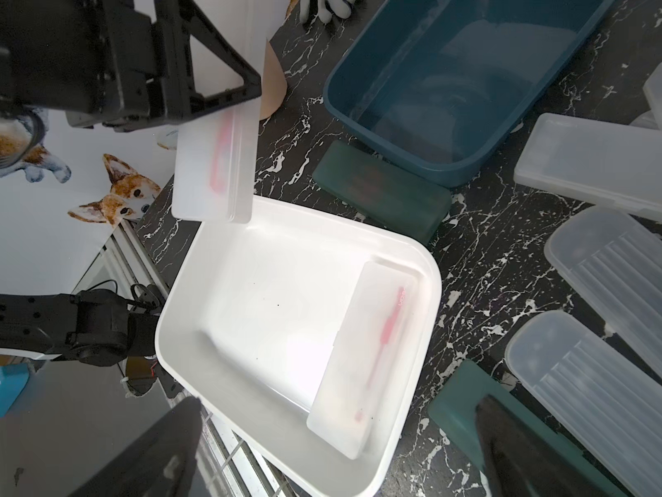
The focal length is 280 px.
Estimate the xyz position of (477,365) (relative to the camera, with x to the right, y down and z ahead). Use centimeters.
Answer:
(14.5, 10.8, 26.9)

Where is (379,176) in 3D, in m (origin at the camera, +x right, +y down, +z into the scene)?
(0.065, -0.090, 0.375)

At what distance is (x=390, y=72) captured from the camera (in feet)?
1.41

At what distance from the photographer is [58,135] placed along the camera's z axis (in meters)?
0.50

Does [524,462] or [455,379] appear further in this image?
[455,379]

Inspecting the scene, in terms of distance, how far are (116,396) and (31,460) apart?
0.24 metres

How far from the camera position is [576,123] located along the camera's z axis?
27.5 centimetres

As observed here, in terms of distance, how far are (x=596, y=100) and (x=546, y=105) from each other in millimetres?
48

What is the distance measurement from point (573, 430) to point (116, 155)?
79.5 cm

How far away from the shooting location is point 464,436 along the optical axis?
25.6cm

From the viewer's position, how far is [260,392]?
1.200 feet

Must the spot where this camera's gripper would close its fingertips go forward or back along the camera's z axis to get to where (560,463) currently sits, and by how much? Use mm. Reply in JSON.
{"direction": "back", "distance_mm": 31}

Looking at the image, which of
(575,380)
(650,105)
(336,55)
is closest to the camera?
(575,380)

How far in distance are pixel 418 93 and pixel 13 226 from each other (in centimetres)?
74.5

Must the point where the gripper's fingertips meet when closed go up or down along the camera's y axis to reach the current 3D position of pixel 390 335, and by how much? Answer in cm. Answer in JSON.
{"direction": "down", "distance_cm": 4.0}

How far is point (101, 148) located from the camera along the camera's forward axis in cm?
55.1

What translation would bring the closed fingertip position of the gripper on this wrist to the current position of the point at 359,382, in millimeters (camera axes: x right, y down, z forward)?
(29, 89, 215)

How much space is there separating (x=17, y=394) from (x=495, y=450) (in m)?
0.92

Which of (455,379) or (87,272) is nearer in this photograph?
(455,379)

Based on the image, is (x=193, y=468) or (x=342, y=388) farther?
(x=342, y=388)

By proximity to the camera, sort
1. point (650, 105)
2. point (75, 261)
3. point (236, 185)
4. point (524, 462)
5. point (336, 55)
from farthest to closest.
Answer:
point (75, 261)
point (336, 55)
point (650, 105)
point (236, 185)
point (524, 462)

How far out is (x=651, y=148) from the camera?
0.802ft

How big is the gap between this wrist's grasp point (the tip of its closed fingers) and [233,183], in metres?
0.18

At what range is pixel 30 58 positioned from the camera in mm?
127

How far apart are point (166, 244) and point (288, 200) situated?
279mm

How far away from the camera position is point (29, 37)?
12.5 centimetres

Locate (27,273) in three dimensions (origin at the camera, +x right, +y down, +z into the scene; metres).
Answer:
(-0.614, 0.047, 0.580)
